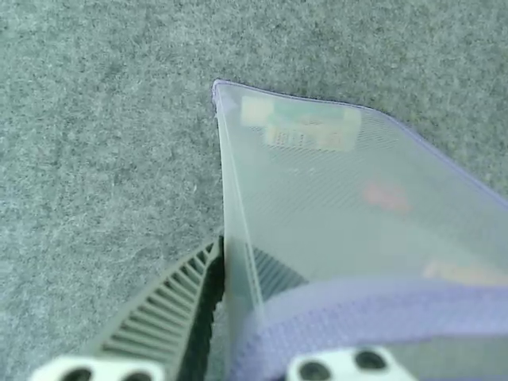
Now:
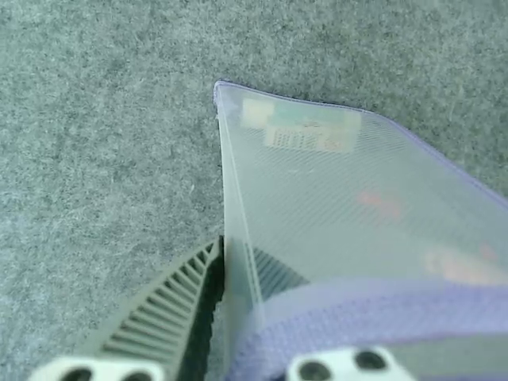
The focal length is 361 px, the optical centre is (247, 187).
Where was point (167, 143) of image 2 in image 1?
[168, 144]
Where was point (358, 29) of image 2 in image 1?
[350, 26]
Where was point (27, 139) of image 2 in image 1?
[25, 146]
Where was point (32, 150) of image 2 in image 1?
[30, 157]
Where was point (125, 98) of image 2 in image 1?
[123, 100]
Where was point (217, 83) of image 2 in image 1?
[215, 82]
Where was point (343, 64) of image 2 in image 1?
[338, 60]
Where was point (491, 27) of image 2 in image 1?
[479, 19]
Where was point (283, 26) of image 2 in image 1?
[277, 25]
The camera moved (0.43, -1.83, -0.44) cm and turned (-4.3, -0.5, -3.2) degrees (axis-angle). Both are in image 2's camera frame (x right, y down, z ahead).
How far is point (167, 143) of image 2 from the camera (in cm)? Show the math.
Match in image 1: (168, 144)
Lens distortion: small
Without the rotation = (168, 144) rotated by (4.3, 0.5, 3.2) degrees = (174, 112)
Parallax in y = 112 - 143 = -31 px
Pixels from centre = 112 - 187 = -75 px
Depth = (focal length × move down - pixels from centre × move ahead) / parallax = (361 × (-1.83) - (-75) × (-0.44)) / (-31) = (-660.63 - 33) / (-31) = -693.63 / (-31) = 22.4 cm
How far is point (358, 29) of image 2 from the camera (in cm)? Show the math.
Match in image 1: (350, 26)
Lens distortion: small
Without the rotation = (350, 26) rotated by (4.3, 0.5, 3.2) degrees = (367, -2)
Parallax in y = -2 - 29 = -31 px
Pixels from centre = -2 - 187 = -189 px
Depth = (focal length × move down - pixels from centre × move ahead) / parallax = (361 × (-1.83) - (-189) × (-0.44)) / (-31) = (-660.63 - 83.16) / (-31) = -743.79 / (-31) = 24.0 cm
